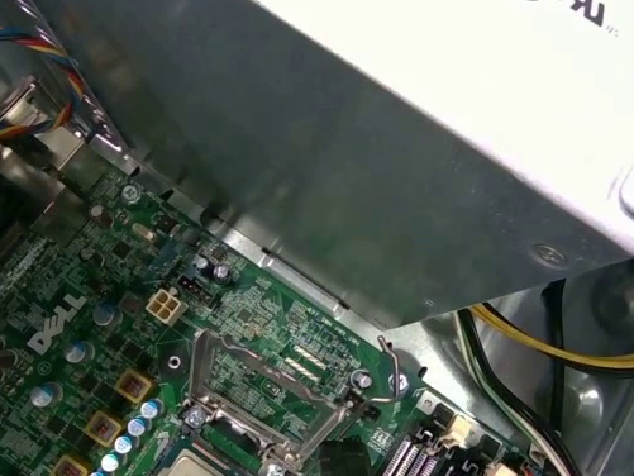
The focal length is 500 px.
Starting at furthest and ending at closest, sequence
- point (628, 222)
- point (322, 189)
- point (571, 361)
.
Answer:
point (571, 361) → point (322, 189) → point (628, 222)

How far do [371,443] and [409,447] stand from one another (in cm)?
1.5

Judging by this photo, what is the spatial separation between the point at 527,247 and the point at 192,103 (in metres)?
0.08

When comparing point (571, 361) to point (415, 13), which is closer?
point (415, 13)

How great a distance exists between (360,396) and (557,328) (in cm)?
9.5

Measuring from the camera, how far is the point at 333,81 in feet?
0.25

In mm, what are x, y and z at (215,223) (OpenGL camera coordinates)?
(-44, 6, -215)

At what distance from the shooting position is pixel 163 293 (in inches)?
7.42

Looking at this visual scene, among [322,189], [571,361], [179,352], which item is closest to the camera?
[322,189]

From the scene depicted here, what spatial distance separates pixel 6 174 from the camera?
17.2cm

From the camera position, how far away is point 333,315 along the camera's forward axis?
0.679 feet

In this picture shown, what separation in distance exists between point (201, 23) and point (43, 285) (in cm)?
15.2

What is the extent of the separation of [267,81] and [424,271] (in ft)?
0.19

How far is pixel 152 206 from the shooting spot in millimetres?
209

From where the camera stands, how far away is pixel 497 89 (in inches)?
2.77

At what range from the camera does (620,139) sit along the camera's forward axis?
0.230 ft

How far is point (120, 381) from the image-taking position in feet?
0.60

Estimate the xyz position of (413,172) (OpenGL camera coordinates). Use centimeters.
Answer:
(1.6, 1.1, -8.5)

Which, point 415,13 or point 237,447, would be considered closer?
point 415,13

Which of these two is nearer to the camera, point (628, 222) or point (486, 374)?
point (628, 222)

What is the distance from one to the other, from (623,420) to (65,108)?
9.76 inches

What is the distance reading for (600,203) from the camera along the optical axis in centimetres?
6.7

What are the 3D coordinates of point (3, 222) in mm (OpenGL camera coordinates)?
(-93, 5, -146)
